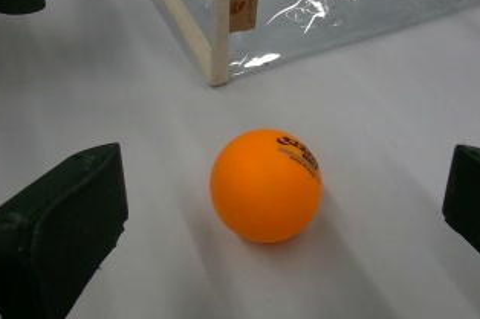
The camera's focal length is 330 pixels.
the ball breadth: 4 cm
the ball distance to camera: 10 cm
